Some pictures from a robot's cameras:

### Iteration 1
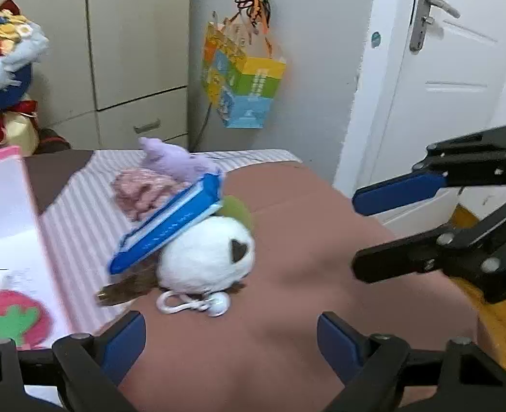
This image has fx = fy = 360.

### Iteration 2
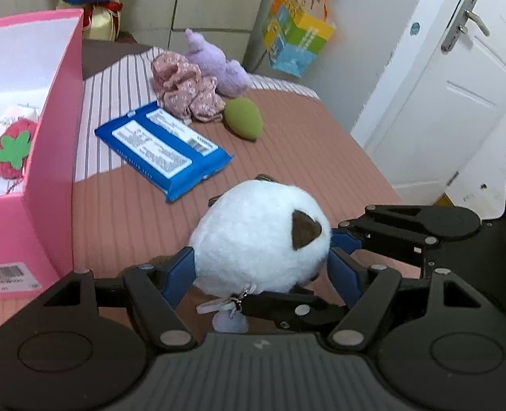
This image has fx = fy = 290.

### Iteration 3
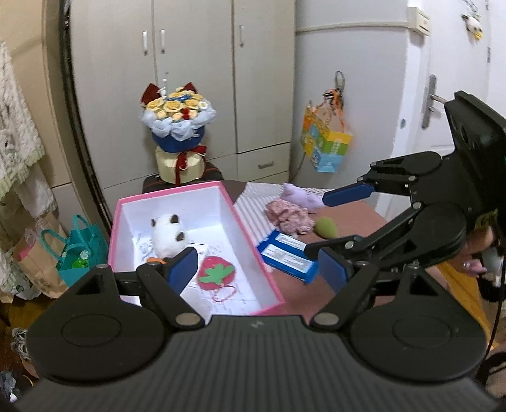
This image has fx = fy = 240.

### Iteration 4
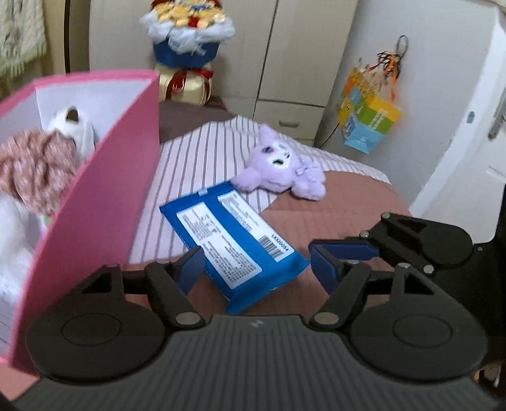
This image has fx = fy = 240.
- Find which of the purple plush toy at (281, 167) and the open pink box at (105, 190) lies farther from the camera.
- The purple plush toy.
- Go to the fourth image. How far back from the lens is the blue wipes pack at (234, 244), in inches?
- 7.5 inches.
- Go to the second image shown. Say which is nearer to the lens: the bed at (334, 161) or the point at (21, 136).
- The point at (21, 136).
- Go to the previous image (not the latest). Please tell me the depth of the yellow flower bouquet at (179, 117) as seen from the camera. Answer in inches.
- 27.9 inches.
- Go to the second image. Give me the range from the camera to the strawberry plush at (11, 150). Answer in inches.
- 7.5 inches.
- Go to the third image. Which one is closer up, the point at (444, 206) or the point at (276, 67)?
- The point at (444, 206).
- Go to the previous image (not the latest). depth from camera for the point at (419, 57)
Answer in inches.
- 21.9 inches.
